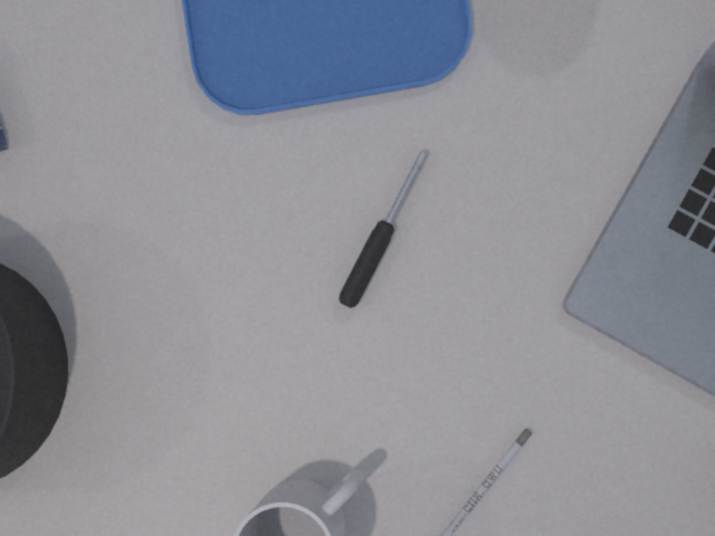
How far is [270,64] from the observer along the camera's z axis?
79.1 centimetres

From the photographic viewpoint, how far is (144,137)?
0.796m

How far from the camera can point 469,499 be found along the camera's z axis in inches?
29.85

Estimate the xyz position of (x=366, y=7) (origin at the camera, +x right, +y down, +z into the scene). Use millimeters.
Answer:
(8, -214, 790)

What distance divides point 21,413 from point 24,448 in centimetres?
5.6

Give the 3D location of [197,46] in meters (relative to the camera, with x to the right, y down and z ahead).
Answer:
(-0.133, -0.184, 0.796)

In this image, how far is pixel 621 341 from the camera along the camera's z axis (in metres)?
0.753

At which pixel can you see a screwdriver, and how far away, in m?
(377, 245), 0.764 m

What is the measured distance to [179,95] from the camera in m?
0.797

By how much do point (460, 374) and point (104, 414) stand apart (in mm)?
291

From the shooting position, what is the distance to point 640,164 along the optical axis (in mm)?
764

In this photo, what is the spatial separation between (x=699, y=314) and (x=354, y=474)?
29.7 cm

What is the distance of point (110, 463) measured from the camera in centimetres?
78.0

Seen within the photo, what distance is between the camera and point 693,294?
75.2cm

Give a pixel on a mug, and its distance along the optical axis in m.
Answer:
(306, 501), 0.689 m

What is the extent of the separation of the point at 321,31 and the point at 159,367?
1.003 ft
